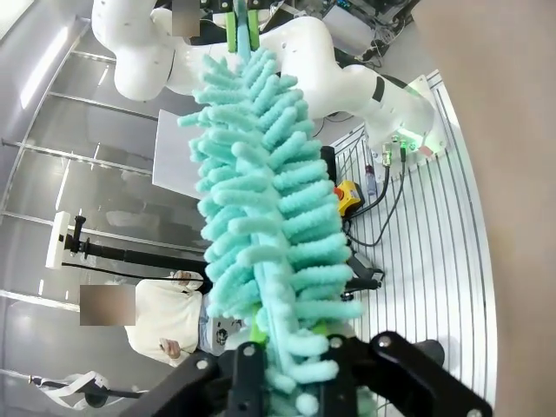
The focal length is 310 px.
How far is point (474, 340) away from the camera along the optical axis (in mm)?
492

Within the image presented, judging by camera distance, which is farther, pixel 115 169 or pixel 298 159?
pixel 115 169

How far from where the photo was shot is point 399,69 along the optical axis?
6.216ft

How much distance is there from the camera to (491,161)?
41.1cm

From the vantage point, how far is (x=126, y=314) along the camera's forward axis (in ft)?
4.80

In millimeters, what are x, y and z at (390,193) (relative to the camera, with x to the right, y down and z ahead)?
(294, -56, 782)

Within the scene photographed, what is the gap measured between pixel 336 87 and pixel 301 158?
0.46 metres

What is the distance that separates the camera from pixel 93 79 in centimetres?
266.0

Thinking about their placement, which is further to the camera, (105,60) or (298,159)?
(105,60)

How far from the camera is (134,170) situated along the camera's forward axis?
8.717 ft

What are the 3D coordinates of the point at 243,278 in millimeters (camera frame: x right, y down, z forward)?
(-15, 27, 129)

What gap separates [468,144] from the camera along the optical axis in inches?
17.88

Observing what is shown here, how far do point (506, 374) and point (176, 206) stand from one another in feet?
8.98

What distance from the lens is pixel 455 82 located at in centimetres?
48.7

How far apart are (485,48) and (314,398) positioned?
618 mm

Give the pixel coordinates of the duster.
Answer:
(260, 200)

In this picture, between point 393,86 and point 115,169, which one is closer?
point 393,86

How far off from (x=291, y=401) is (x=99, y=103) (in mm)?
3324
